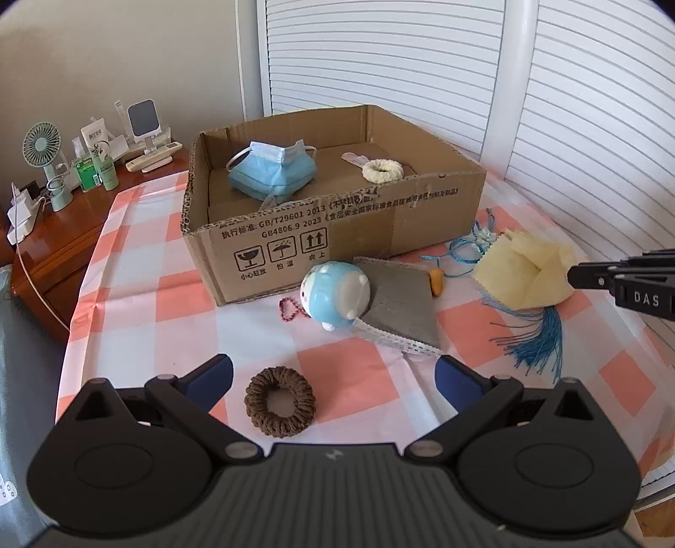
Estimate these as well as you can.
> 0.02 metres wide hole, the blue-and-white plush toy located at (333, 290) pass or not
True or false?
False
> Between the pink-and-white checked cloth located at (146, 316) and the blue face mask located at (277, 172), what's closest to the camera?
The pink-and-white checked cloth is closest.
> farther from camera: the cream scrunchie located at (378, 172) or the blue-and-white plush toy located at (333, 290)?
Looks like the cream scrunchie.
